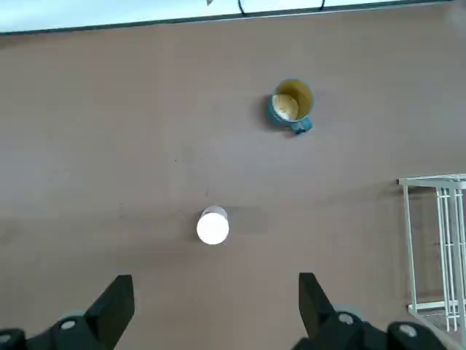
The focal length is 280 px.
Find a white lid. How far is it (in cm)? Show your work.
Position in the image: (212, 225)
Endpoints: (201, 217), (223, 239)
Size in pixels = sqrt((223 - 201)**2 + (239 - 217)**2) = 31 px
True size ~ 5.6 cm
Depth = focal length * true size / size in pixels = 280 * 5.6 / 31 = 50.6 cm
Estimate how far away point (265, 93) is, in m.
0.617
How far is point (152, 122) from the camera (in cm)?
60.9
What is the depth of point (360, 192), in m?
0.630
